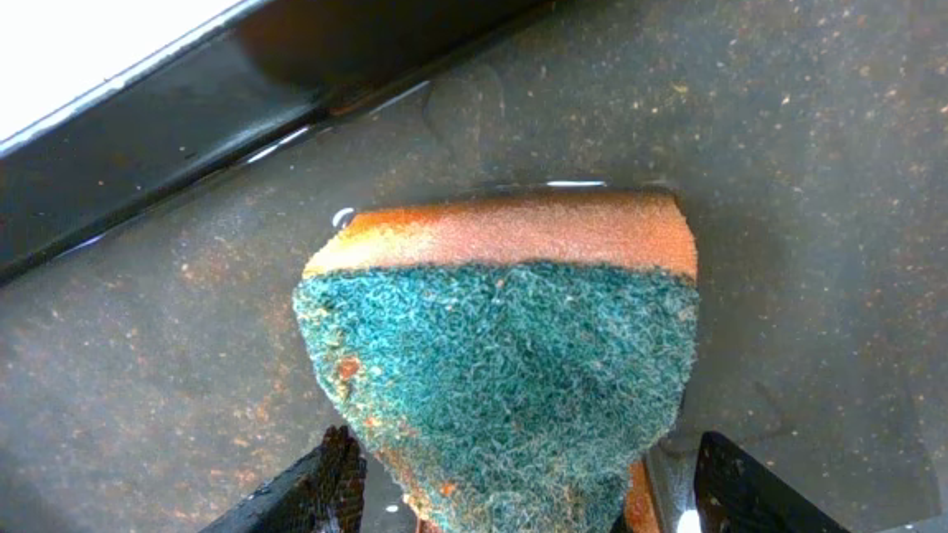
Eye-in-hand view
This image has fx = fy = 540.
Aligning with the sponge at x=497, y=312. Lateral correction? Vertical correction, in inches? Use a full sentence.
The planar move that aligns the end effector with the sponge is 0.1 in left and 1.5 in up.
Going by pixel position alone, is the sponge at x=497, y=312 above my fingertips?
Yes.
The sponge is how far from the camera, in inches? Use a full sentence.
The depth of the sponge is 2.7 in.
